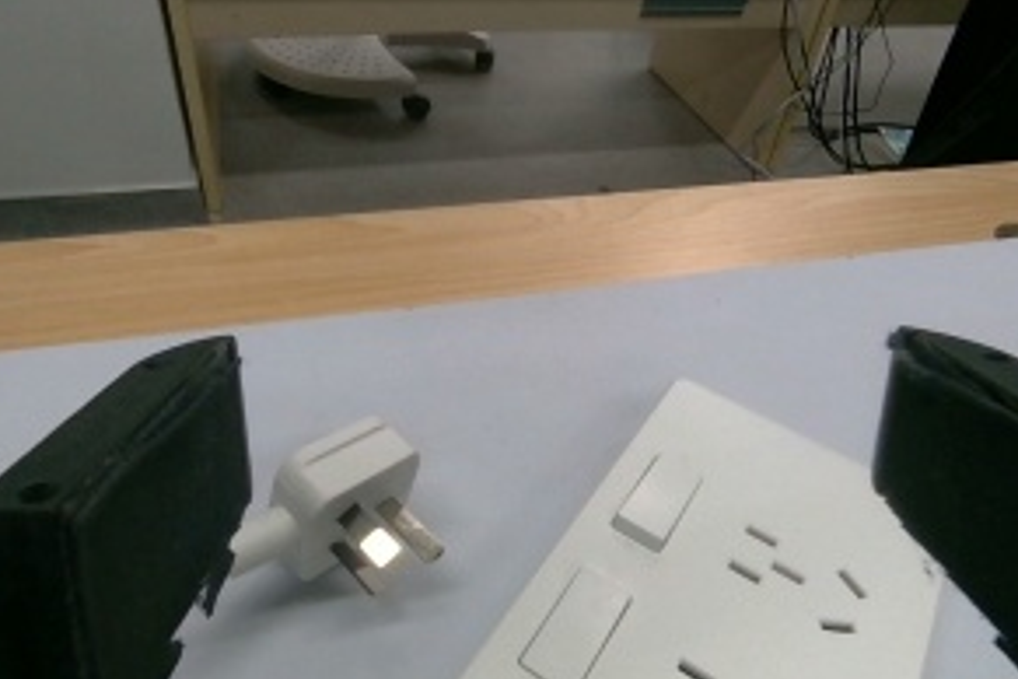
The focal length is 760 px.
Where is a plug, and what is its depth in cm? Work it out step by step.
Pixel: (337, 519)
Endpoints: (233, 568), (411, 487)
Apparent size = √((411 − 233)² + (568 − 487)²) = 196 px
Actual size ≈ 5.0 cm
Depth = focal length × actual size / apparent size = 760 × 5.0 / 196 = 19.4 cm
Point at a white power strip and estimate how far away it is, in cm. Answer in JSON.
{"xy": [715, 621], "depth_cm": 17.5}
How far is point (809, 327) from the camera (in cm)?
30.0
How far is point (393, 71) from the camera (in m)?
1.701
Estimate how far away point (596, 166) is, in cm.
168.7
